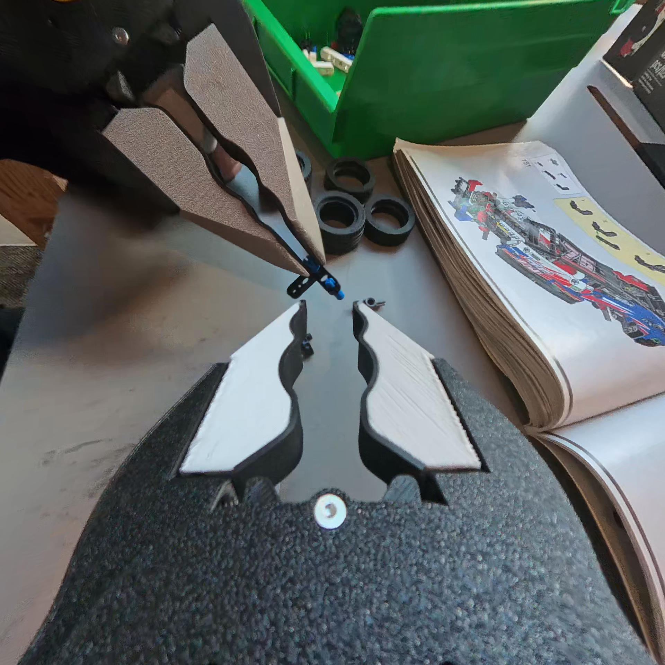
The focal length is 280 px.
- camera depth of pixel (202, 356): 17 cm
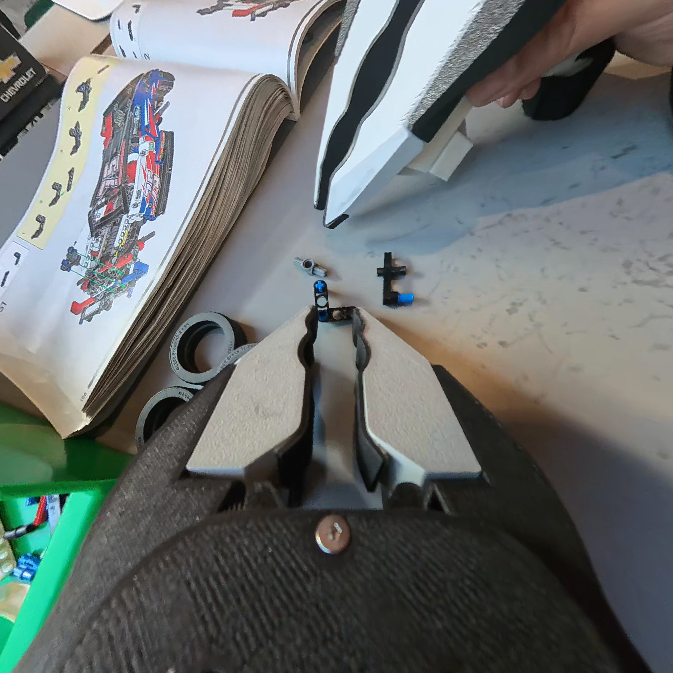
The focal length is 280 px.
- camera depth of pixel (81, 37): 33 cm
